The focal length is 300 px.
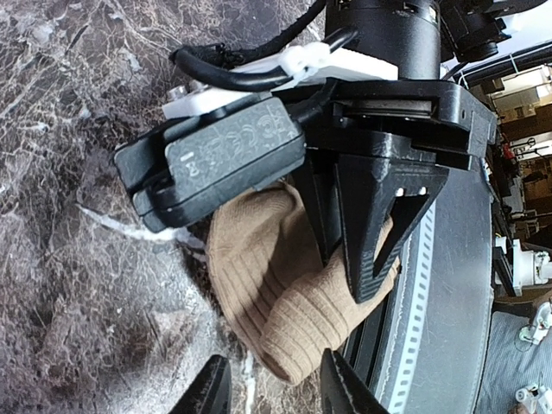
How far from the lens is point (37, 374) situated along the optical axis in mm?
77

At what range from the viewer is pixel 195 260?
0.435 ft

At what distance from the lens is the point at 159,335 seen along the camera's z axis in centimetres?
11.5

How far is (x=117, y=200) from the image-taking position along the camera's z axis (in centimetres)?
11.3

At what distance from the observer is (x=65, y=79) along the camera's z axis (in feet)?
0.332

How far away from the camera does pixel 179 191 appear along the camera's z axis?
66 millimetres

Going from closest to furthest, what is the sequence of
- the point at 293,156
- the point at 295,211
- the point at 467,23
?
the point at 293,156 → the point at 295,211 → the point at 467,23

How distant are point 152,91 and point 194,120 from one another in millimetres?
81

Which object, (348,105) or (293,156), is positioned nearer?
(293,156)

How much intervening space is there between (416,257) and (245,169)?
24.9 cm

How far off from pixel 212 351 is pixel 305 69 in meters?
0.126

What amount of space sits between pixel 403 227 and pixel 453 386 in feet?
1.231

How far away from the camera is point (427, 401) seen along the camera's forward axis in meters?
0.265

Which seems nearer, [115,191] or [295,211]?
[115,191]

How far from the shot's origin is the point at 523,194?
9.794ft

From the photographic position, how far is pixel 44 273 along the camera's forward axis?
0.089 metres

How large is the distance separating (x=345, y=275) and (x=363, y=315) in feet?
0.093

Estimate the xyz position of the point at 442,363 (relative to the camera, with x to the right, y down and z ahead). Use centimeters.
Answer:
(21.2, 19.6, 29.8)

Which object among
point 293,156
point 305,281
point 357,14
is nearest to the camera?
point 293,156

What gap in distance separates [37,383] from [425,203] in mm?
192

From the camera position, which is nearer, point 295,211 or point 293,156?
point 293,156

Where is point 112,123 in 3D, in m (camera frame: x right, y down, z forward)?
(-0.073, -0.038, 0.115)

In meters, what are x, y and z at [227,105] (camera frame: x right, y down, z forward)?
(-0.012, -0.026, 0.071)
